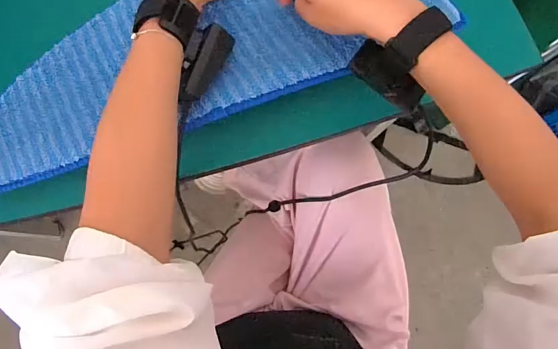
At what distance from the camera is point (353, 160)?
0.493 m

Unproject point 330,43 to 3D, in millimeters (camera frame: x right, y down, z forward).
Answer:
(48, -121, 369)

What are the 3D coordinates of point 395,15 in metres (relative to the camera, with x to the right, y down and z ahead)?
(0.089, -0.117, 0.284)

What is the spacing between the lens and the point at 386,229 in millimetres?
497

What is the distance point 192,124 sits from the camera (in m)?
0.349

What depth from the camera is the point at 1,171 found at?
1.045 feet

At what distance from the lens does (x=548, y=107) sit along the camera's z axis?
1.072 m

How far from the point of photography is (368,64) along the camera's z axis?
1.085ft

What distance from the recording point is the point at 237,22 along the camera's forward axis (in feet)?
1.236

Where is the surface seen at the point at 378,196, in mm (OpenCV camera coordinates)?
(118, 29, 485)

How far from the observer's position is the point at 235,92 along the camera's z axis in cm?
35.6

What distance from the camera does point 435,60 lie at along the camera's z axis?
279 mm
